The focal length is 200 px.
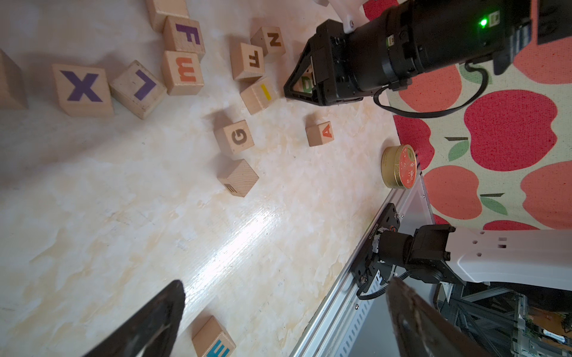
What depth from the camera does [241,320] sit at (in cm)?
25.0

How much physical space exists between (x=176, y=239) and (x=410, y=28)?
0.878 feet

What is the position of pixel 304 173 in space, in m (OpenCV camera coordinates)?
(0.035, -0.002, 0.317)

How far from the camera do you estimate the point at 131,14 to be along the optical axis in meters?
0.19

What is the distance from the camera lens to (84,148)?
16.7 centimetres

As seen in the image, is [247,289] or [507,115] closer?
[247,289]

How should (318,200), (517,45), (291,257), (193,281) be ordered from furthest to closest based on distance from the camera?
(318,200) > (291,257) > (193,281) > (517,45)

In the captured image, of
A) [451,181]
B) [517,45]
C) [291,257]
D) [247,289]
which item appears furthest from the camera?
[451,181]

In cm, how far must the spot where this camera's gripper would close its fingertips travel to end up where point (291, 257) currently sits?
21.6

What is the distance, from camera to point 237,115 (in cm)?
25.0

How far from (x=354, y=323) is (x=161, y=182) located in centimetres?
42.3

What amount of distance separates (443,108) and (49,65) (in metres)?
0.67

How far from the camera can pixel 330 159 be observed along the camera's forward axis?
0.36 m

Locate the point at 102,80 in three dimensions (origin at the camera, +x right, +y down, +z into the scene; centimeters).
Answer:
(-13.8, -6.8, 15.4)

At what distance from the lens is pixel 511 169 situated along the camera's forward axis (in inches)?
18.47

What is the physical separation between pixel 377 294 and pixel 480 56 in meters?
0.39

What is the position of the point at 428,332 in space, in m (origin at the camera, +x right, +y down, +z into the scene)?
(0.049, 0.050, 0.067)

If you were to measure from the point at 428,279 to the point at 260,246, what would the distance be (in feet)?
1.03

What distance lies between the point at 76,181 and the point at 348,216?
1.241ft

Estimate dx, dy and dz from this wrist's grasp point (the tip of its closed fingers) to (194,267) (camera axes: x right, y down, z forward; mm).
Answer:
(-95, 44, 123)

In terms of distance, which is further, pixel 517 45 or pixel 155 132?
pixel 155 132

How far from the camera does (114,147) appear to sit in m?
0.18

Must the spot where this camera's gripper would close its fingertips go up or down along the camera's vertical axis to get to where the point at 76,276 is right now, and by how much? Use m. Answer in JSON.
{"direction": "down", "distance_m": 0.027}

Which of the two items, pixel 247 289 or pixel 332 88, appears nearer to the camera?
pixel 332 88

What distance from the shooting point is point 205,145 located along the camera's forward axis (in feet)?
0.74

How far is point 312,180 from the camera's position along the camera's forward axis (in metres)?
0.33

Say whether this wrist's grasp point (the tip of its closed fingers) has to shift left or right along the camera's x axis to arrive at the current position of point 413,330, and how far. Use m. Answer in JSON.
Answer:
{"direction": "right", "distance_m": 0.050}
